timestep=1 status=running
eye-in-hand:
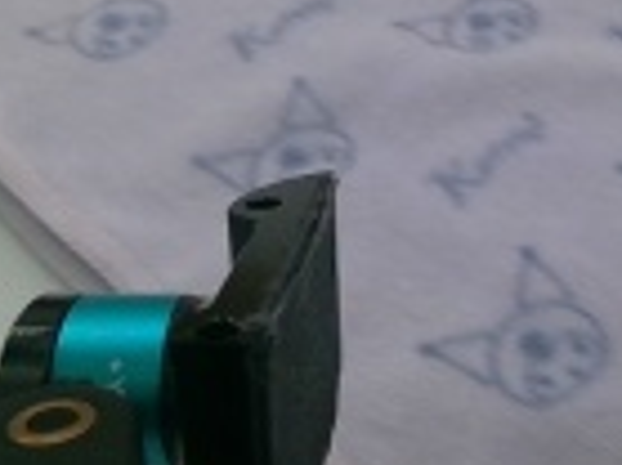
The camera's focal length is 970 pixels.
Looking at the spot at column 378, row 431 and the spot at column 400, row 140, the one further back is the spot at column 400, row 140.
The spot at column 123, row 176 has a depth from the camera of 20.2 cm.
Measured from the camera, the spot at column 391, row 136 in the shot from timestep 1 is 20.0 cm away.
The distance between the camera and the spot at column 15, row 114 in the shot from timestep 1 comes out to 21.7 cm.
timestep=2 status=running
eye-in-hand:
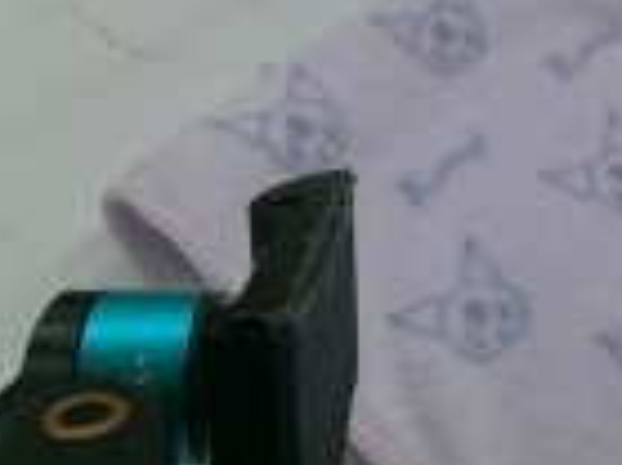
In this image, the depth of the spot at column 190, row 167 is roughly 23.8 cm.
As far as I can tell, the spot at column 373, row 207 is 23.3 cm from the camera.
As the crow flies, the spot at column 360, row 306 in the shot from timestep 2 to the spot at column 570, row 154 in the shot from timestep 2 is 6.8 cm.
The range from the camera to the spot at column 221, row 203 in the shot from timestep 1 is 19.5 cm.
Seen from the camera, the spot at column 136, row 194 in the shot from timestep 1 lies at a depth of 19.9 cm.
